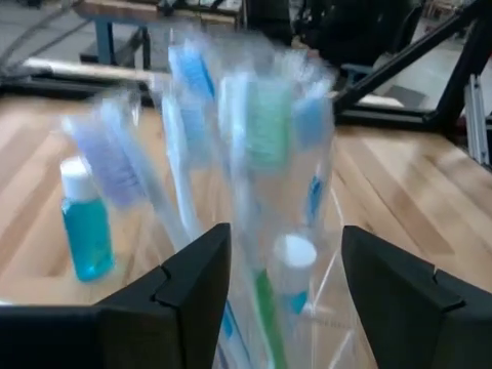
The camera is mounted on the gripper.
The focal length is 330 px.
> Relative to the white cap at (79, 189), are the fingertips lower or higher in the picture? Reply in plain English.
In the picture, the fingertips appear lower than the white cap at (79, 189).
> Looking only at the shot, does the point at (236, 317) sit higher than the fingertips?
No.
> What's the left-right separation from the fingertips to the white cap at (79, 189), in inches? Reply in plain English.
To be in line with the white cap at (79, 189), the fingertips should slide 4.9 inches to the left.
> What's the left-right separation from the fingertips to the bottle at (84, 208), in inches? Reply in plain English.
To be in line with the bottle at (84, 208), the fingertips should slide 4.9 inches to the left.
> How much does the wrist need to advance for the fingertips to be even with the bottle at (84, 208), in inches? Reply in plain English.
Ignoring sideways offset, the bottle at (84, 208) is ahead of the fingertips along the tool axis by 3.9 inches.
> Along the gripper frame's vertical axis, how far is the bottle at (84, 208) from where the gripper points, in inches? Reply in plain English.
For the arm to point straight at the bottle at (84, 208), its up/down shift in the gripper's own frame is 1.2 inches down.
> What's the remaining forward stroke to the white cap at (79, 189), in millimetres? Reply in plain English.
Counting only the direction the gripper points, the white cap at (79, 189) is ahead of the jaw tips by 96 millimetres.
